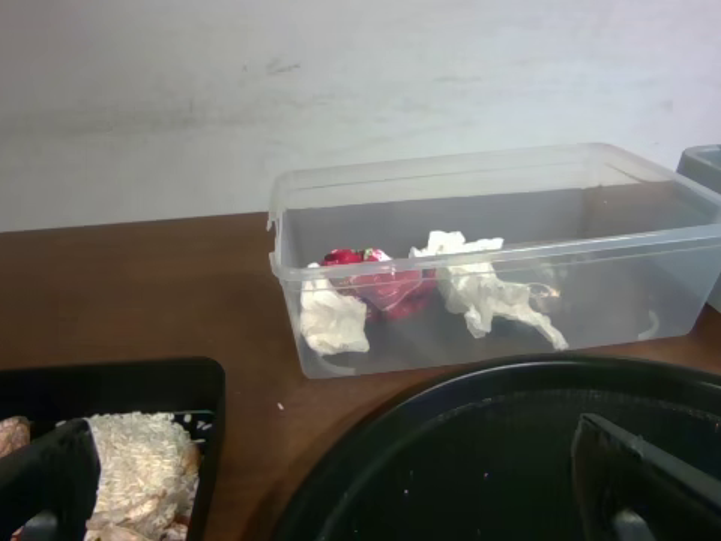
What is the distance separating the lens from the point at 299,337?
32.4cm

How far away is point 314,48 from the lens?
0.544 metres

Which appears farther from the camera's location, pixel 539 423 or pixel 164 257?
pixel 164 257

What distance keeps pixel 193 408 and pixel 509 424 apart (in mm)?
206

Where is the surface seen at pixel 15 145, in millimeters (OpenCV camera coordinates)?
(-418, -152, 567)

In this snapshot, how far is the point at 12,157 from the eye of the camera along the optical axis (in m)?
0.574

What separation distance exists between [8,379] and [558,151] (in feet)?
1.586

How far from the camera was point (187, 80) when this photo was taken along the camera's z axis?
549mm

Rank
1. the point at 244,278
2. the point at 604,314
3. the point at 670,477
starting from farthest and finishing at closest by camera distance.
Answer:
the point at 244,278, the point at 604,314, the point at 670,477

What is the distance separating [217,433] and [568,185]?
0.392 metres

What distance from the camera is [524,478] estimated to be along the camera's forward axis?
0.900 feet

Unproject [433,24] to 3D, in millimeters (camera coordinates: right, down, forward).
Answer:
(80, -272, 542)

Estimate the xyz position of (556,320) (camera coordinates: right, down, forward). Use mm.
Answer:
(136, 35, 346)

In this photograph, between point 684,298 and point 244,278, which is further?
point 244,278

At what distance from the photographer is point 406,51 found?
554 millimetres

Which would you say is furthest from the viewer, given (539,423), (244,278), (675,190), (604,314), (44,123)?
(44,123)

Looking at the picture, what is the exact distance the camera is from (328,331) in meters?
0.323

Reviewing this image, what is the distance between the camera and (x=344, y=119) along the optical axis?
1.916 ft

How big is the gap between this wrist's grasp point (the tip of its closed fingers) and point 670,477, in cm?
5.5

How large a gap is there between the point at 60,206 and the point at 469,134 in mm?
526

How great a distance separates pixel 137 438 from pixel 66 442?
9.43 inches

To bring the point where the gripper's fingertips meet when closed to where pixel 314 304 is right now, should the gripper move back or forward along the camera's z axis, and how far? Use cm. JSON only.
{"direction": "forward", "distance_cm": 21.1}

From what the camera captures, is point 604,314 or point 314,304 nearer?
point 314,304

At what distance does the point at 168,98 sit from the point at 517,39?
15.89 inches

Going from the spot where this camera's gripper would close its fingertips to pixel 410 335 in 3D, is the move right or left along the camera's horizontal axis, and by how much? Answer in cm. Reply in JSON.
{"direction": "right", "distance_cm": 3.9}

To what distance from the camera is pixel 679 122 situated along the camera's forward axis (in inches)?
24.27

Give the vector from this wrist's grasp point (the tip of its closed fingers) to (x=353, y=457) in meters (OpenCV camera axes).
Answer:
(0.001, 0.072, 0.182)
